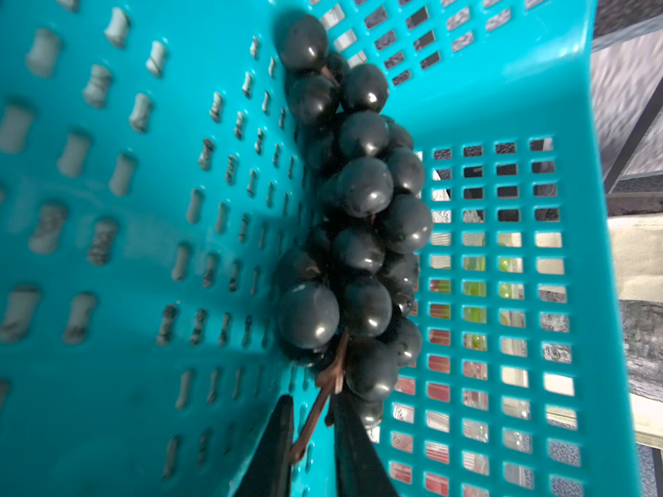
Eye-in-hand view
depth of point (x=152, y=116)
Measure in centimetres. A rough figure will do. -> Point (x=152, y=116) has a depth from the camera of 7 centimetres.
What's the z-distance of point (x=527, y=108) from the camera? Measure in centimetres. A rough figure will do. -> Measured from the camera, point (x=527, y=108) is 14 centimetres away.
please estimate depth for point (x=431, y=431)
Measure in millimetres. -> Point (x=431, y=431) appears at a camera distance of 118 millimetres.
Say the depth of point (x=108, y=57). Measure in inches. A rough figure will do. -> In camera coordinates, point (x=108, y=57) has a depth of 2 inches.
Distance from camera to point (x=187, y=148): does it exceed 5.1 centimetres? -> yep
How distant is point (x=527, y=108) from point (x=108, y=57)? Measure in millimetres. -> From point (x=108, y=57) to point (x=527, y=108) it is 166 millimetres.
